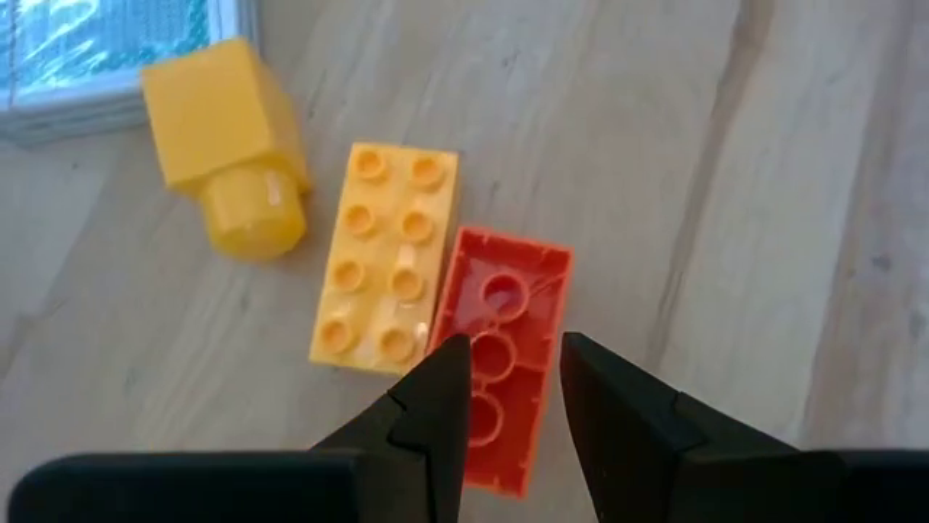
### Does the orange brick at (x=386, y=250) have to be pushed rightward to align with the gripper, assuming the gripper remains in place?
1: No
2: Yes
2

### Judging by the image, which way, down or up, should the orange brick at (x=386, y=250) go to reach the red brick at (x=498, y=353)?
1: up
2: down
2

